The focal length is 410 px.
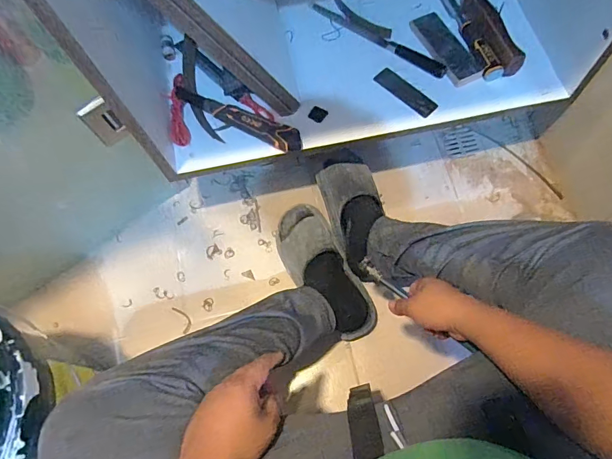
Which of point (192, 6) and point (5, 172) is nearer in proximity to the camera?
point (192, 6)

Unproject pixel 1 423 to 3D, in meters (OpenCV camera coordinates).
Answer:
(-0.327, 0.210, 0.470)

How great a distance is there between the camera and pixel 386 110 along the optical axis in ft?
2.575

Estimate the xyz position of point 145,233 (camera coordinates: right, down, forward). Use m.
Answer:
(-0.338, 0.010, 0.903)

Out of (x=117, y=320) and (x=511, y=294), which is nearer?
(x=511, y=294)

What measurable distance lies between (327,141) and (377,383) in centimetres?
46.2

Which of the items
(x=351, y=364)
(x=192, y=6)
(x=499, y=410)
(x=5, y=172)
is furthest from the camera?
(x=5, y=172)

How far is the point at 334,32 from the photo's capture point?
2.851 feet

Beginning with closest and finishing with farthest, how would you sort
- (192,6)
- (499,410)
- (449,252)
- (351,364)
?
(499,410) → (192,6) → (449,252) → (351,364)

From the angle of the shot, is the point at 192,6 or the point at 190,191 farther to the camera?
the point at 190,191

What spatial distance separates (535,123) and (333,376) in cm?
72.0

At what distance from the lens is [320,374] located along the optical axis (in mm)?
756

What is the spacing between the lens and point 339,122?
0.785m

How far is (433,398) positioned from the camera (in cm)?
44.7

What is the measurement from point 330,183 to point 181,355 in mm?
434

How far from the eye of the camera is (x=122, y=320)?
2.706 feet

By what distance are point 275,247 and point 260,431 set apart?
0.463 m

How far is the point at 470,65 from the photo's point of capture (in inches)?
30.82

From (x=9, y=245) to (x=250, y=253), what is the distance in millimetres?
675

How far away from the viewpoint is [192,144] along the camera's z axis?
0.774 meters

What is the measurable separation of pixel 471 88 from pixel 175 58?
0.593 meters

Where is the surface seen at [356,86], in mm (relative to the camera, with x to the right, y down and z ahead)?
(101, -282, 808)

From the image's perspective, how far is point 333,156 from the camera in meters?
0.889
